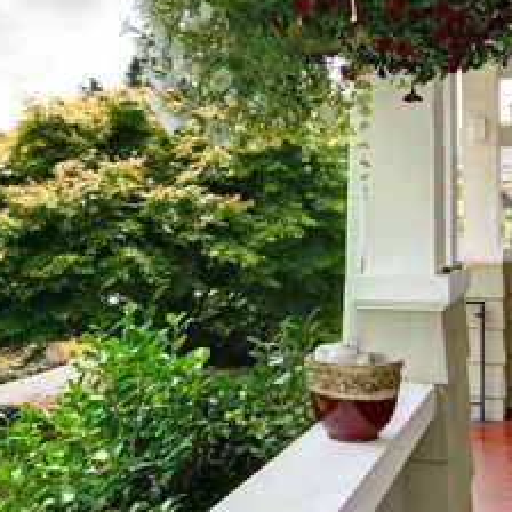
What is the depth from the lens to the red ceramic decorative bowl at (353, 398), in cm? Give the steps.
Opposite edges: (352, 344), (352, 443)
Physical size across the view ~ 17.9 cm
Size in pixels = 443 - 344 = 99 px
Focal length ~ 780 px
Distance from the camera = focal length * physical size / size in pixels = 780 * 17.9 / 99 = 141.0 cm
